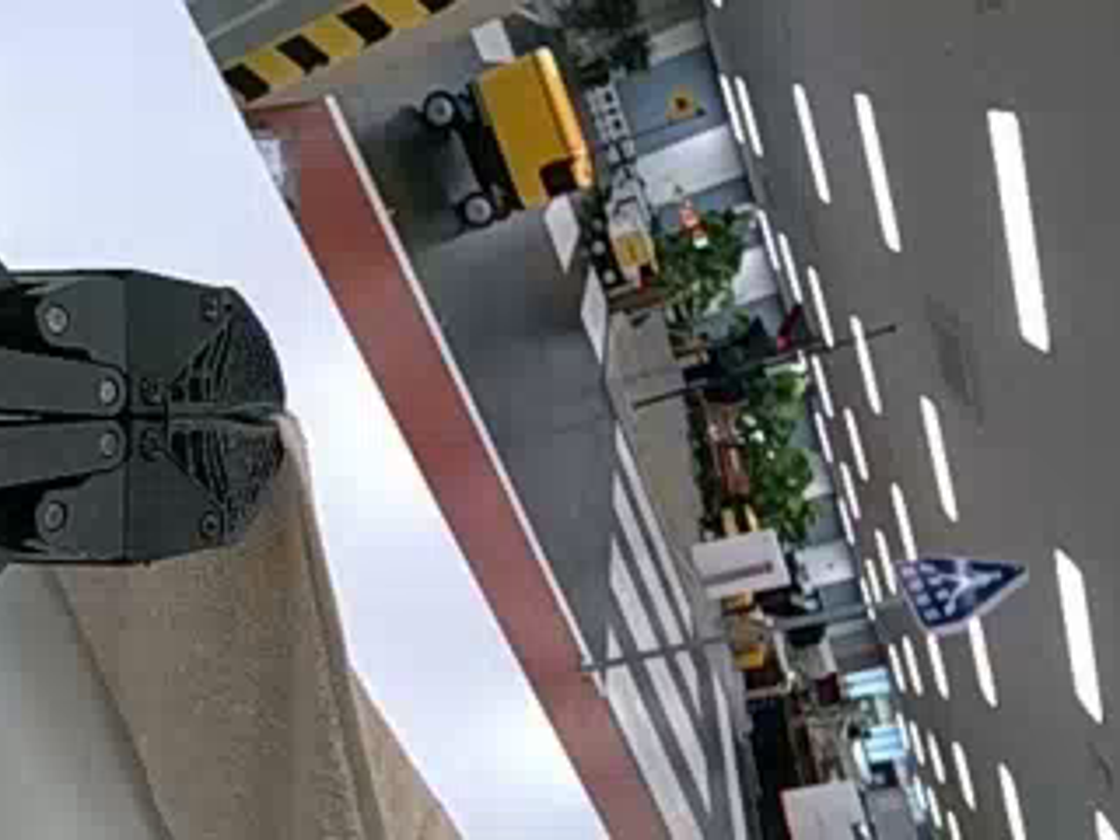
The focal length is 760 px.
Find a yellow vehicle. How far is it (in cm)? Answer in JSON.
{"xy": [509, 117], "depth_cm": 390.2}
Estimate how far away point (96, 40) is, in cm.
45.0
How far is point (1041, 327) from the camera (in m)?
3.932
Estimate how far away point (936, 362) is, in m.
6.161
